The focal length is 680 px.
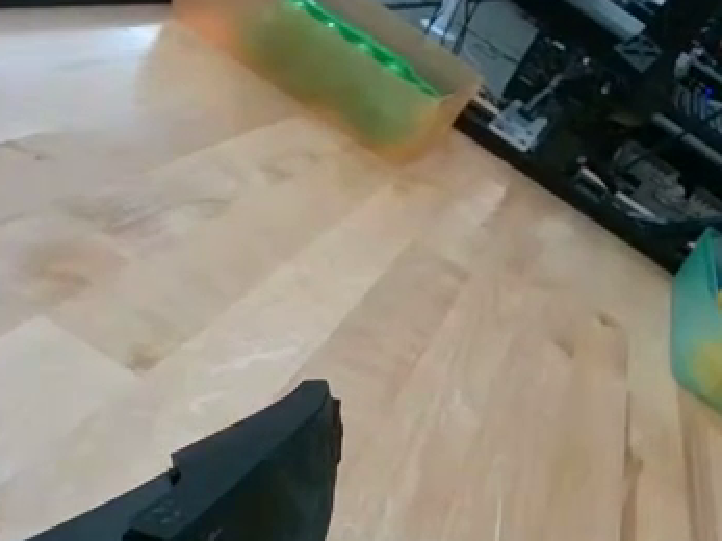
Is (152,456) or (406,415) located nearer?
(152,456)

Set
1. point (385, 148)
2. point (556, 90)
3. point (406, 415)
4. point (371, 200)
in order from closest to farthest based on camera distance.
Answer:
point (406, 415) < point (371, 200) < point (385, 148) < point (556, 90)

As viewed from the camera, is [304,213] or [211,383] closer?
[211,383]

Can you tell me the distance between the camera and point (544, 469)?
35.8cm

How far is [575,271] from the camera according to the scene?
23.52 inches

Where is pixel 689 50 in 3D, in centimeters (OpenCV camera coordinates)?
(32.6, -22.0, 63.6)

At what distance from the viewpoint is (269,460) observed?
81 mm

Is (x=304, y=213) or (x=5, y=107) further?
(x=304, y=213)

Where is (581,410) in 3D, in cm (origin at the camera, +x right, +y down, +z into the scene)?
(14.3, 9.1, 41.9)

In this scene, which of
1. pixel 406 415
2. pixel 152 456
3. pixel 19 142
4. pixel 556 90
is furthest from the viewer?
pixel 556 90

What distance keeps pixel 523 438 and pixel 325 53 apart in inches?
14.42

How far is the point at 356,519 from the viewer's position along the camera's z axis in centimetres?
28.1

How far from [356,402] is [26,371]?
140 mm

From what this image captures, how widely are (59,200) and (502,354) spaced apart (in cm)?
26.3

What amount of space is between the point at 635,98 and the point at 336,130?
1.018 ft

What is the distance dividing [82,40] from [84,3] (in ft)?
0.222

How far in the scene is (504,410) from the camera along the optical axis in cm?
38.3

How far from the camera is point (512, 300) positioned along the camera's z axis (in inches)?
19.59

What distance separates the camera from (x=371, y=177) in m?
0.548

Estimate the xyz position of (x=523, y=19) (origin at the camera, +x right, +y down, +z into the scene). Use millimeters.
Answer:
(325, -500, 1335)

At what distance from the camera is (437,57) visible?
72.2cm

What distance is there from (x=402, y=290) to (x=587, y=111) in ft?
1.225

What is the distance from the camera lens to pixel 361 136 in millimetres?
596
